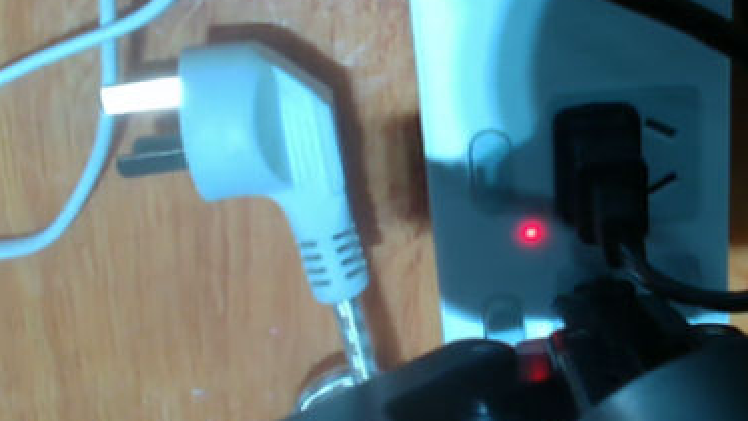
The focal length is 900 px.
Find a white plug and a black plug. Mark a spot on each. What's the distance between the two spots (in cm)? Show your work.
White plug: at (255, 147), depth ≈ 20.1 cm
Black plug: at (602, 195), depth ≈ 18.8 cm
Gap across the image ≈ 7.5 cm
Depth gap = 20.1 − 18.8 = 1.3 cm
Straight-line distance = √(gap across the image² + depth gap²) = √(7.5² + 1.3²) = 7.6 cm
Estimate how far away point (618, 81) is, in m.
0.20
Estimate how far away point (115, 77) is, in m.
0.21
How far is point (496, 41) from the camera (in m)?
0.20
